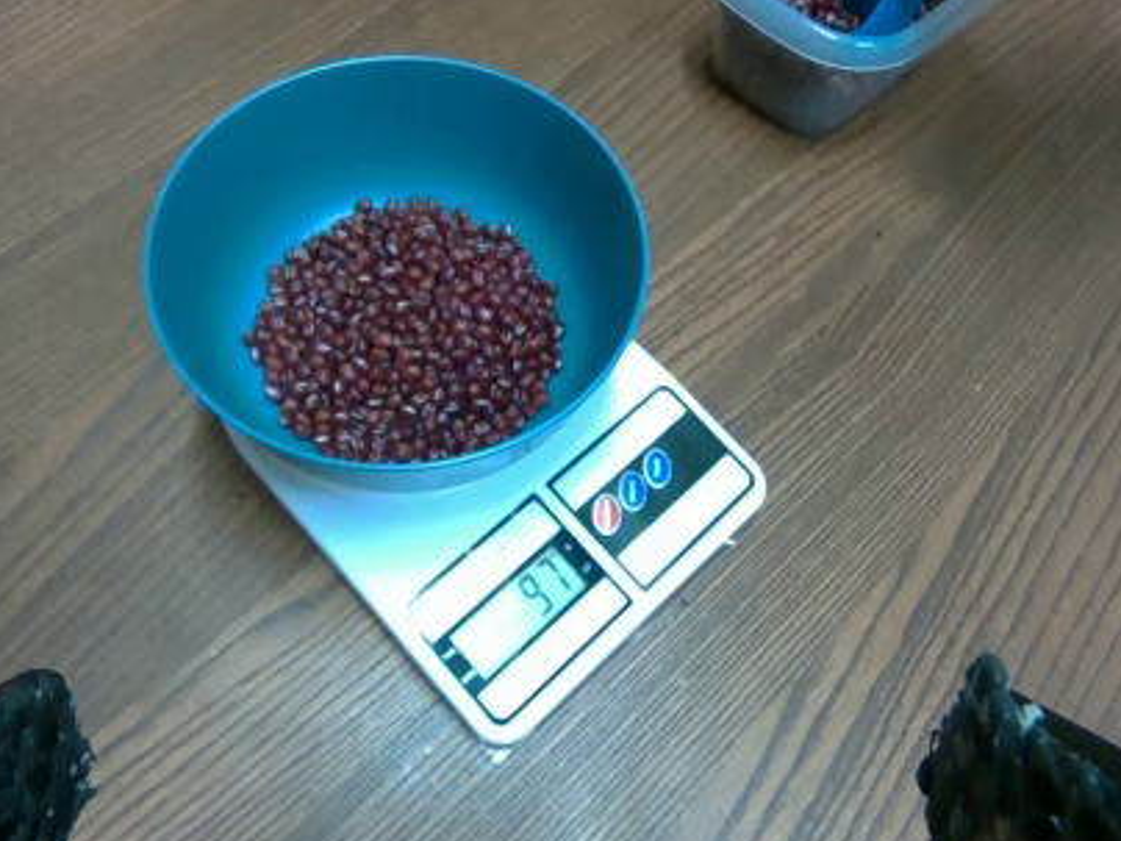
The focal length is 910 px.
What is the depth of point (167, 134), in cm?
44.7
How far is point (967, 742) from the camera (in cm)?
9.4
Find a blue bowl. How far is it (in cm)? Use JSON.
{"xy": [384, 126], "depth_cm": 35.5}
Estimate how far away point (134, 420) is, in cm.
37.7
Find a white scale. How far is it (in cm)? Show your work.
Position in the image: (511, 567)
Opposite edges: (365, 598), (645, 353)
Size in pixels = sqrt((645 - 365)^2 + (598 - 353)^2) = 372 px
Actual size ≈ 15.0 cm
Distance from the camera = focal length * actual size / size in pixels = 910 * 15.0 / 372 = 36.7 cm
